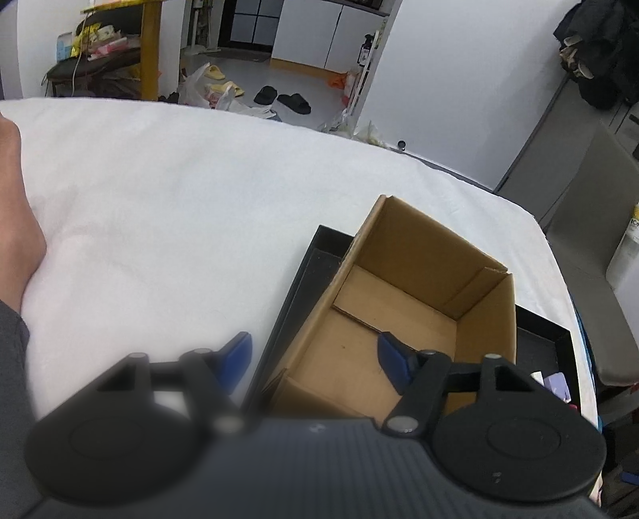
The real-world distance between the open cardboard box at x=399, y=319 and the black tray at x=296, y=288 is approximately 4.3 inches.
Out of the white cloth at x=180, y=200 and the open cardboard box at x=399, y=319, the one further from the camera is the white cloth.
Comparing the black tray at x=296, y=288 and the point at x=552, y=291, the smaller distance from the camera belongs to the black tray at x=296, y=288.
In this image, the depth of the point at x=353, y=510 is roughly 1.4 inches.
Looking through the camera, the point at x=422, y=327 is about 11.3 inches away.
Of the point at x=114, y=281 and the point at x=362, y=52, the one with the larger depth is the point at x=362, y=52.
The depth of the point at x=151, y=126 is 17.8 inches.
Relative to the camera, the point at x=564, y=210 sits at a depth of 22.9 inches.
